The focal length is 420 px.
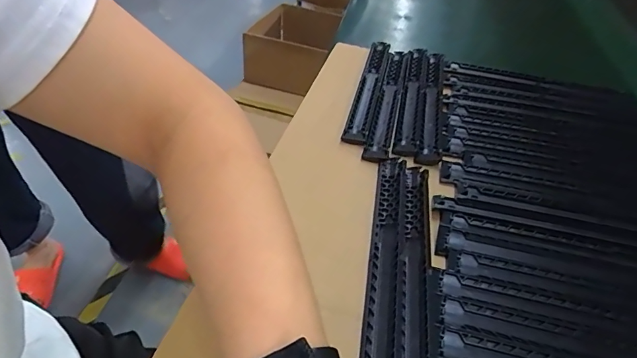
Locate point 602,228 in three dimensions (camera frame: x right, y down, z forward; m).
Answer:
(0.235, 0.041, 0.349)

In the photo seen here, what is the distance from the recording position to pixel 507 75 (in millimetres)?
543

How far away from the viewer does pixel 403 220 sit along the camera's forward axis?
346 mm

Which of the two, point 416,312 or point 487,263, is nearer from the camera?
point 416,312

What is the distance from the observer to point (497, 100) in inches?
19.34

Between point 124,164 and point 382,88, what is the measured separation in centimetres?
51.0

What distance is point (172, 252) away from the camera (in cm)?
110.7

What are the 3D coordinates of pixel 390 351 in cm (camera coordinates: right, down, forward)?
(4.4, 10.6, 26.0)

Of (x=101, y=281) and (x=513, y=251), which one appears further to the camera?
(x=101, y=281)

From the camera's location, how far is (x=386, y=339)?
26.9 centimetres

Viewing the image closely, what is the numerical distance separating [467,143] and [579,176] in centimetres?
10.5

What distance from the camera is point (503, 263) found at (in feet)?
1.030

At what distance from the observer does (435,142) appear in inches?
16.75

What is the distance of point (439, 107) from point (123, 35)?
14.17 inches

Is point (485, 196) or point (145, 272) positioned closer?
point (485, 196)

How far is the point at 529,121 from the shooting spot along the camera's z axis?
1.520 feet

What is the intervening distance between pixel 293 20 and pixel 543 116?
43.15 inches

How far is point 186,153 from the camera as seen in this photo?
0.663 ft

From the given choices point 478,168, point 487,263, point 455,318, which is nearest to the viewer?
point 455,318

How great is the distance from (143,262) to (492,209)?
98.7 cm

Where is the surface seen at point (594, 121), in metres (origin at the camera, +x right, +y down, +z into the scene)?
(0.312, -0.065, 0.478)

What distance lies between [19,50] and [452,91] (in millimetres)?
445

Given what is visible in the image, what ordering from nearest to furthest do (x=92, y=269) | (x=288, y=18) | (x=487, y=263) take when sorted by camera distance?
(x=487, y=263), (x=92, y=269), (x=288, y=18)
